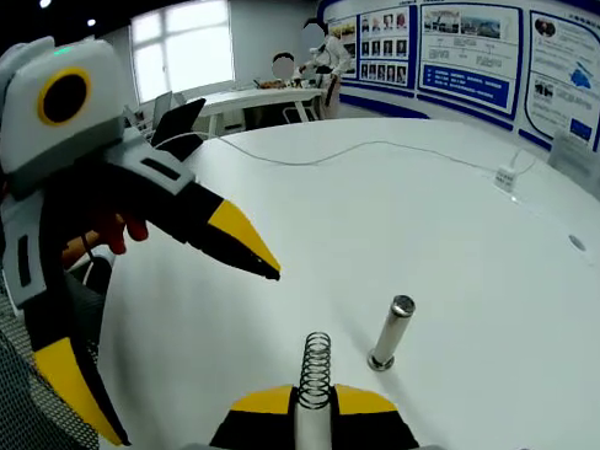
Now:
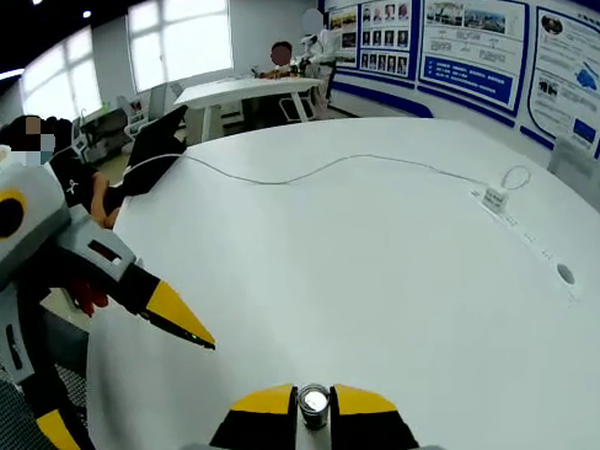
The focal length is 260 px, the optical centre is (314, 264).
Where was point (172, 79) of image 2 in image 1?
[175, 90]
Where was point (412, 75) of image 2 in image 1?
[411, 84]
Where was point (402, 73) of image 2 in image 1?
[401, 82]
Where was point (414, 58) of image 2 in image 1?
[413, 67]
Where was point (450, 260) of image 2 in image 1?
[476, 223]
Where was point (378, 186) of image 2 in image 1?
[398, 167]
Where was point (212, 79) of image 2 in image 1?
[214, 90]
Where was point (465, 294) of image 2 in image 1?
[495, 250]
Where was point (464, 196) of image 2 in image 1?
[474, 178]
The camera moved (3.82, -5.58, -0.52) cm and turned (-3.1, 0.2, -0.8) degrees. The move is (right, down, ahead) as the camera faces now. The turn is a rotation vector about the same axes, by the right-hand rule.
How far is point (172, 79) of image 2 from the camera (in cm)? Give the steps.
In image 1: (175, 90)
Lens distortion: too large to triangulate
Depth by eye ~ 284.8 cm
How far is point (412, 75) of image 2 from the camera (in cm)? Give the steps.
In image 1: (411, 84)
Lens distortion: too large to triangulate
Depth by eye ~ 212.6 cm
